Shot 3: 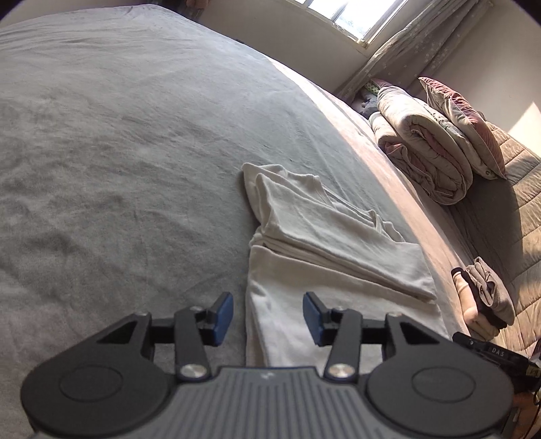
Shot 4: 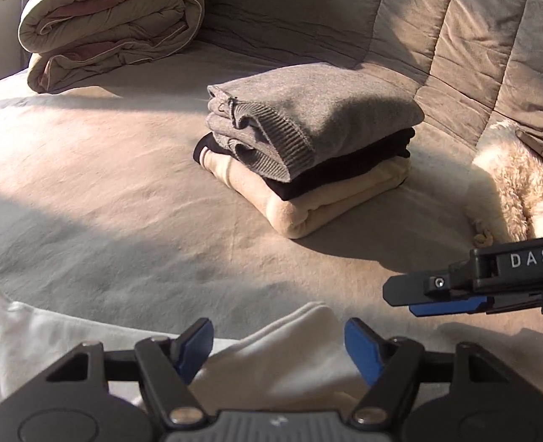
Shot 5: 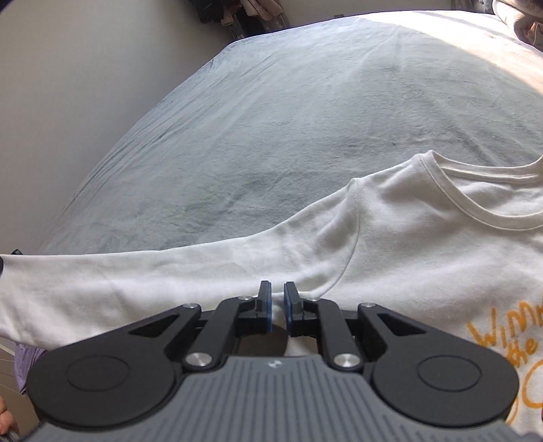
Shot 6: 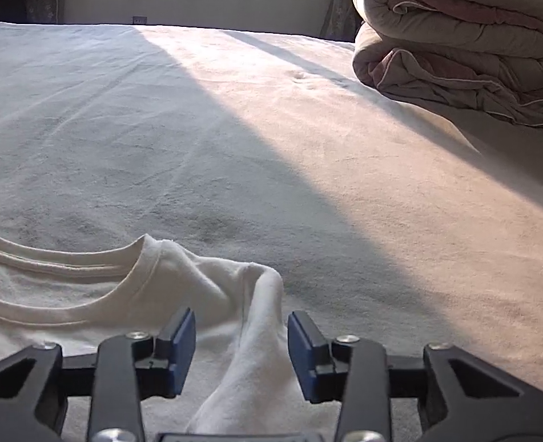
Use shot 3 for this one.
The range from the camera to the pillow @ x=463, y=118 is 30 in.
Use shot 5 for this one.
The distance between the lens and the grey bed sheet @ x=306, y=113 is 14 in.
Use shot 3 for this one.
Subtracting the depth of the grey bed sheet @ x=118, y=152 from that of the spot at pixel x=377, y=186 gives 14 in.
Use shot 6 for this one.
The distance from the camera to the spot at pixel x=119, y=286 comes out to 9 in.
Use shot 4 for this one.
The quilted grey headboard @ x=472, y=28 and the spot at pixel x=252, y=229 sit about 21 in from each other.
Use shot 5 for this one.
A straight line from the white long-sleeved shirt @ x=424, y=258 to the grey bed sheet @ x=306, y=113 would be 11 in long.
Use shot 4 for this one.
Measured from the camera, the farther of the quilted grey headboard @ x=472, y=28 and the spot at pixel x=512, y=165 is the quilted grey headboard @ x=472, y=28.
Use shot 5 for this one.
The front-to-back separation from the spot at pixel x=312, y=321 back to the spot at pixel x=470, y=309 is 1 in.
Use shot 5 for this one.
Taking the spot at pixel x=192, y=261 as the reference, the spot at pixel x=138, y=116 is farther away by 48 in.
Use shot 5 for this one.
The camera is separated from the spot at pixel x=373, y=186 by 8 in.
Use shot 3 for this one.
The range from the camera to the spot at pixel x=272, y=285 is 9 in.
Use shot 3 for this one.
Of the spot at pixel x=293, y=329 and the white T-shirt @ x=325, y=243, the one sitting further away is the white T-shirt @ x=325, y=243.
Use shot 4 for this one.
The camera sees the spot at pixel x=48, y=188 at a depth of 12 in.
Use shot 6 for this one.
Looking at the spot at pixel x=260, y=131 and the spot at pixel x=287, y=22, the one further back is the spot at pixel x=287, y=22.
